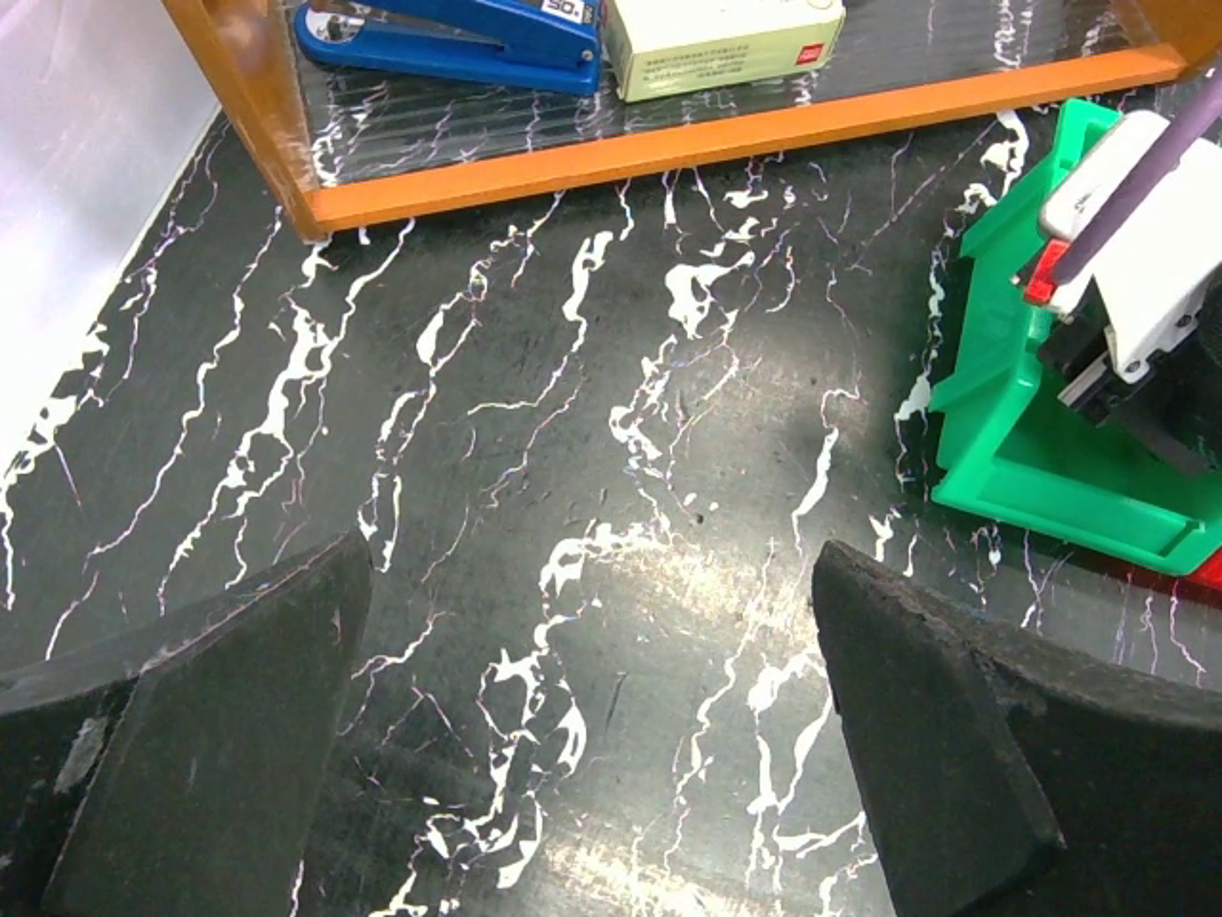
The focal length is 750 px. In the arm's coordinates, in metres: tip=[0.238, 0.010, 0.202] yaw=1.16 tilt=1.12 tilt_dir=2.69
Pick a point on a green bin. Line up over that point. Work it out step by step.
Green bin: at (1165, 524)
Spot straight below the gripper: (555, 611)
Error right in the image ≈ 0.262 m
Error up in the image ≈ 0.037 m
Image right, in the arm's axes = (cos(yaw), sin(yaw)) = (cos(1.16), sin(1.16)) = (0.399, 0.917)
Image up, in the arm's axes = (-sin(yaw), cos(yaw)) = (-0.917, 0.399)
Move = error right × image right + error up × image up = 0.262 × (0.399, 0.917) + 0.037 × (-0.917, 0.399) = (0.071, 0.255) m
Target = tip + move = (0.238, 0.010) + (0.071, 0.255) = (0.309, 0.265) m
Distance to move = √(0.071² + 0.255²) = 0.265 m
Lined up before moving (within 0.02 m)? 0.265 ≥ 0.02, so no
